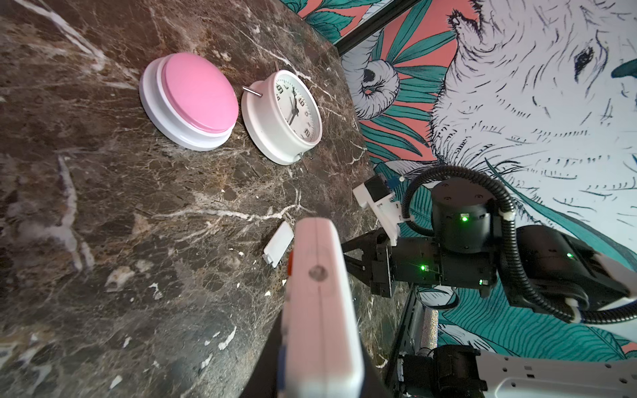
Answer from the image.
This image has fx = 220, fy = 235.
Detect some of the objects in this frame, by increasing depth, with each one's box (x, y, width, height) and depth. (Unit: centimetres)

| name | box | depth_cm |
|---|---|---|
| pink push button | [161, 53, 78, 81] | 20.4 |
| white alarm clock | [241, 70, 81, 95] | 26.2 |

